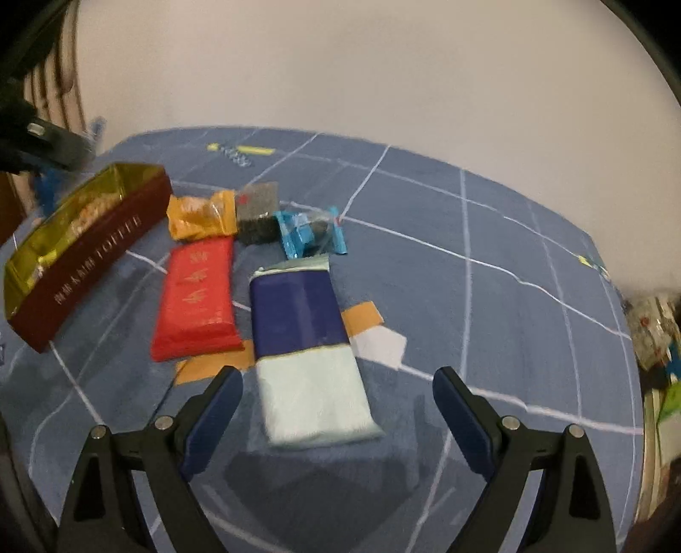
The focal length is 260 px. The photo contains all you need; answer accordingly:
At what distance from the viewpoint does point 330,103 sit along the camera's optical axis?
14.18 inches

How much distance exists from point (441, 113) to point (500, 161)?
0.403ft

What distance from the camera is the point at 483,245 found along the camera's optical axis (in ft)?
0.774

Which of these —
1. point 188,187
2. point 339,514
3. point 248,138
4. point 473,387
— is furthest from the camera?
point 248,138

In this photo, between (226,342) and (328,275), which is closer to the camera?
(226,342)

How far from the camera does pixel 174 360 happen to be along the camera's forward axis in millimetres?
141

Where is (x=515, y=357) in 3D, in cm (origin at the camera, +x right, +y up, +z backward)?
(13.4, -4.7, -15.7)

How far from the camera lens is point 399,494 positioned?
0.104 meters

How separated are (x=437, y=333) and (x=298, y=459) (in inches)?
4.69

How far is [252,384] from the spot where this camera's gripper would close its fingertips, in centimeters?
5.3

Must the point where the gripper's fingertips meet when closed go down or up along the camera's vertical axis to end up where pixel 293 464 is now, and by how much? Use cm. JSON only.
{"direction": "down", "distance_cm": 5.2}

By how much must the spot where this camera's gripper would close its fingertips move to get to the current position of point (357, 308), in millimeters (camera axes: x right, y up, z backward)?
(14, 27, -47)

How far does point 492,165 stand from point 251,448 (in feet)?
1.543

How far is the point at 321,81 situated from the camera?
333 mm

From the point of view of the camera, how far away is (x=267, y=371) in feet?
0.428

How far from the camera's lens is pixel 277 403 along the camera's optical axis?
0.394 feet

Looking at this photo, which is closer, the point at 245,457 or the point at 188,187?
the point at 245,457

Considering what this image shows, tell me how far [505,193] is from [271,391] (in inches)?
16.46

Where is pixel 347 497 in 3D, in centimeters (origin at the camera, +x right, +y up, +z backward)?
(0.6, -10.3, -10.3)

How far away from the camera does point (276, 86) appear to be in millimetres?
359

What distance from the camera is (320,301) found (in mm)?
161

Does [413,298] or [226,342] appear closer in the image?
[226,342]

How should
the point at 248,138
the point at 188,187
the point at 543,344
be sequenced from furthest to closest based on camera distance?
the point at 248,138
the point at 188,187
the point at 543,344

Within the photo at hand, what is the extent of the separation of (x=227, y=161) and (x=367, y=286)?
295mm

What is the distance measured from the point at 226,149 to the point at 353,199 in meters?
0.260

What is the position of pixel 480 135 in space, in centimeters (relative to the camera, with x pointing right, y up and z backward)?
(22.7, 24.8, -30.8)

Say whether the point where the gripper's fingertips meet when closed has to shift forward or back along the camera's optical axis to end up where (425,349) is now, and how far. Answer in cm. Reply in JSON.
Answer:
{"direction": "forward", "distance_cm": 3.1}
